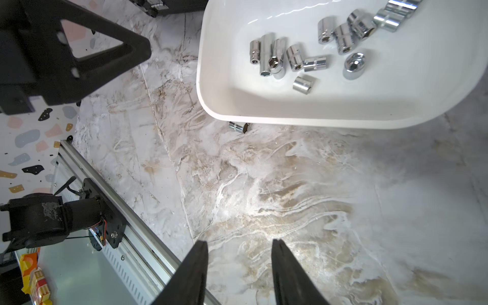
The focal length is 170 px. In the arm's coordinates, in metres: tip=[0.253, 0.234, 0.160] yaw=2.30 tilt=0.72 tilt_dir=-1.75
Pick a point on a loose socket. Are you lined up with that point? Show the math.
Loose socket: pixel (239, 127)
Going straight down, the gripper lands at: (293, 202)
Offset right in the picture: about -0.073 m
Offset up in the picture: about 0.096 m
Picture right, in the arm's axes = (cos(yaw), sin(yaw)) = (cos(2.30), sin(2.30)) = (-0.666, 0.746)
Picture up, in the arm's axes = (-sin(yaw), cos(yaw)) = (-0.746, -0.666)
Move = offset right * picture right + offset up * picture up = -0.073 * (-0.666, 0.746) + 0.096 * (-0.746, -0.666) = (-0.023, -0.118) m
Target = tip + move = (0.253, 0.234) + (-0.023, -0.118) = (0.230, 0.116) m
Length of the move = sqrt((-0.023)^2 + (-0.118)^2) = 0.120 m
Lined up (within 0.02 m)? 0.120 >= 0.02, so no
